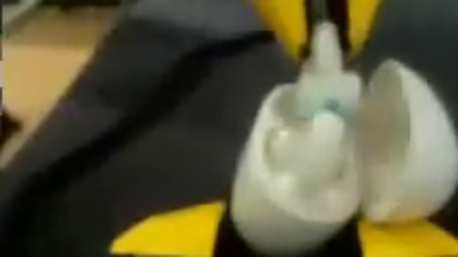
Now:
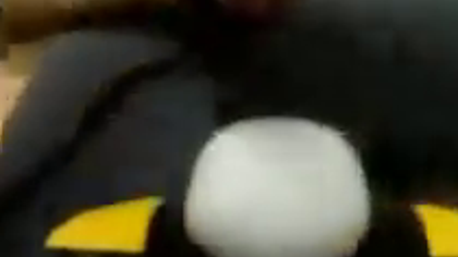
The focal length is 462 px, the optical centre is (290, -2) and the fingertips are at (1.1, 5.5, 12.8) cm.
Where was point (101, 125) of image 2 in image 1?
[162, 112]
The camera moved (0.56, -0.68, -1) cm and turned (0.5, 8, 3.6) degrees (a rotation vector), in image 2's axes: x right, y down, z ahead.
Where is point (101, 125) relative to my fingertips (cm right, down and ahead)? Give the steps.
Match in image 1: (162, 112)
Lens distortion: too large to triangulate
Depth ≈ 19.6 cm
Right of the camera ≈ -8.8 cm
Down from the camera ≈ 5.9 cm
Offset = (right, down, depth) − fingertips = (-8.8, 5.9, 19.6) − (1.1, 5.5, 12.8) = (-9.9, 0.4, 6.8) cm
Between the fingers? no
